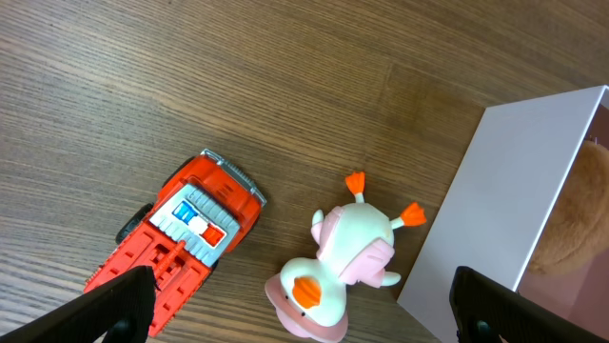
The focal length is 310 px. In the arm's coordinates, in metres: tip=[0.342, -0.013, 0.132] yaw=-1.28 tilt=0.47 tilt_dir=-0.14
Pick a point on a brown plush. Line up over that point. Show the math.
Brown plush: at (582, 191)
Spot straight below the gripper: (263, 210)
Offset right in the image ≈ 0.212 m
Offset up in the image ≈ 0.020 m
Image right, in the arm's axes = (cos(yaw), sin(yaw)) = (cos(-1.28), sin(-1.28)) = (0.287, -0.958)
Image up, in the arm's axes = (-sin(yaw), cos(yaw)) = (0.958, 0.287)
Move = offset right × image right + offset up × image up = 0.212 × (0.287, -0.958) + 0.020 × (0.958, 0.287) = (0.080, -0.197) m
Goal = tip + move = (0.342, -0.013) + (0.080, -0.197) = (0.422, -0.210) m
Length of the move = √(0.080² + (-0.197)²) = 0.213 m
Lined up already (within 0.02 m)? 0.213 ≥ 0.02, so no
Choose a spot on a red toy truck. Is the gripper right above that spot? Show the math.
Red toy truck: at (188, 228)
Spot straight below the gripper: (263, 210)
Offset right in the image ≈ -0.044 m
Offset up in the image ≈ 0.003 m
Image right, in the arm's axes = (cos(yaw), sin(yaw)) = (cos(-1.28), sin(-1.28)) = (0.287, -0.958)
Image up, in the arm's axes = (-sin(yaw), cos(yaw)) = (0.958, 0.287)
Move = offset right × image right + offset up × image up = -0.044 × (0.287, -0.958) + 0.003 × (0.958, 0.287) = (-0.010, 0.043) m
Goal = tip + move = (0.342, -0.013) + (-0.010, 0.043) = (0.332, 0.030) m
Length of the move = √((-0.010)² + 0.043²) = 0.044 m
Lined up (within 0.02 m)? 0.044 ≥ 0.02, so no
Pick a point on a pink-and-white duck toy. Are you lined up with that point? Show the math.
Pink-and-white duck toy: at (352, 233)
Spot straight below the gripper: (263, 210)
Offset right in the image ≈ 0.056 m
Offset up in the image ≈ -0.011 m
Image right, in the arm's axes = (cos(yaw), sin(yaw)) = (cos(-1.28), sin(-1.28)) = (0.287, -0.958)
Image up, in the arm's axes = (-sin(yaw), cos(yaw)) = (0.958, 0.287)
Move = offset right × image right + offset up × image up = 0.056 × (0.287, -0.958) + (-0.011) × (0.958, 0.287) = (0.006, -0.057) m
Goal = tip + move = (0.342, -0.013) + (0.006, -0.057) = (0.348, -0.070) m
Length of the move = √(0.006² + (-0.057)²) = 0.057 m
Lined up (within 0.02 m)? 0.057 ≥ 0.02, so no
